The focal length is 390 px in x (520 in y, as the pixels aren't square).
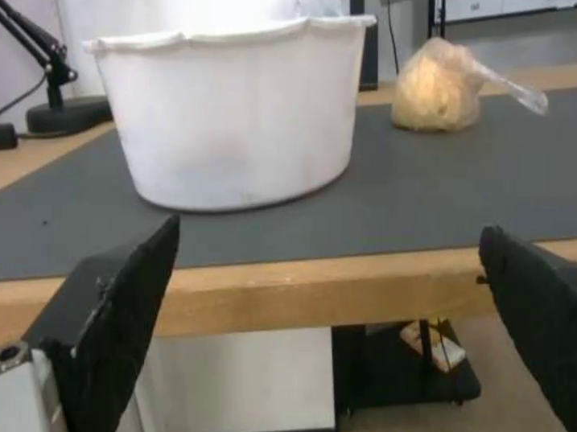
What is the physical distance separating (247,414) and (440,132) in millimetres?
888

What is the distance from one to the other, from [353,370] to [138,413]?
0.65 meters

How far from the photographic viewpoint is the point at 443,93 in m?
0.40

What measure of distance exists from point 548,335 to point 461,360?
4.190 feet

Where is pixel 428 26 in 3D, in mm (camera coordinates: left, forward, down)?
(-956, 2654, -968)

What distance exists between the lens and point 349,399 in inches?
45.18

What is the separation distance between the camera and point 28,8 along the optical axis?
2.527 feet

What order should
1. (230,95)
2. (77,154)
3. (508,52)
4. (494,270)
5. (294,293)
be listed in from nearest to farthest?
(494,270)
(294,293)
(230,95)
(77,154)
(508,52)

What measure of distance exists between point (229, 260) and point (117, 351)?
13.8cm

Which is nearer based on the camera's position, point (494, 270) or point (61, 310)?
point (61, 310)

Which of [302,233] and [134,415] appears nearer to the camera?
[302,233]

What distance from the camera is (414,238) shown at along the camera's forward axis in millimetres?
232

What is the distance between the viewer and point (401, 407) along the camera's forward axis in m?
1.19

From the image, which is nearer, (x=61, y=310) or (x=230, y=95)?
(x=61, y=310)

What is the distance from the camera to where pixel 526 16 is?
271.4 centimetres

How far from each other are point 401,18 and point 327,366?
228.4 centimetres

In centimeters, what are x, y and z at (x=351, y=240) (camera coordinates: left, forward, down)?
(-3.9, 23.7, 1.2)

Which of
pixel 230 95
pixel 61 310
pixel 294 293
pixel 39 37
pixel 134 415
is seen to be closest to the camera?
pixel 61 310

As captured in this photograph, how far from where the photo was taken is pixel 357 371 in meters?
1.23

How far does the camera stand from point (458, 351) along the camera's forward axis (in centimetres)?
122.9

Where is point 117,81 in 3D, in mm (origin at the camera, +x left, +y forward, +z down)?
(114, 264, -67)

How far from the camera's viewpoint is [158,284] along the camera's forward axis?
114mm
